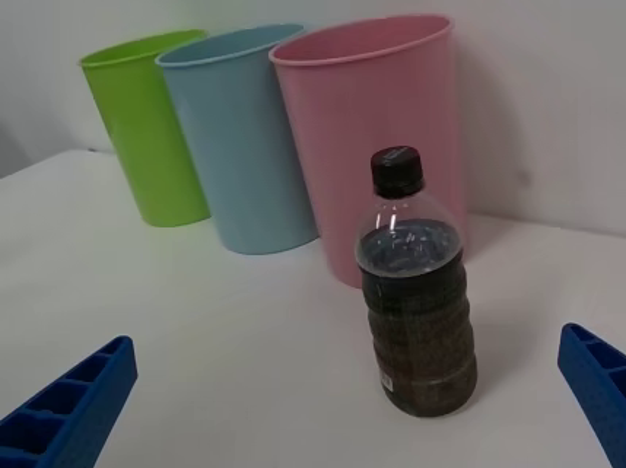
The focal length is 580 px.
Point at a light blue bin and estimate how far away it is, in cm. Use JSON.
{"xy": [244, 133], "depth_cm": 57.9}
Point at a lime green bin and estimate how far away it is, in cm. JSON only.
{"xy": [146, 127], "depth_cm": 68.4}
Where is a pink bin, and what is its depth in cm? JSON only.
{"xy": [378, 136], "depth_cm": 46.6}
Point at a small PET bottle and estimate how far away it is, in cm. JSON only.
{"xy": [416, 287], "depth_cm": 34.9}
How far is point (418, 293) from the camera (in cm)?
35.0
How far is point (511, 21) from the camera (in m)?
0.517
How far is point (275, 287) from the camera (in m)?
0.573
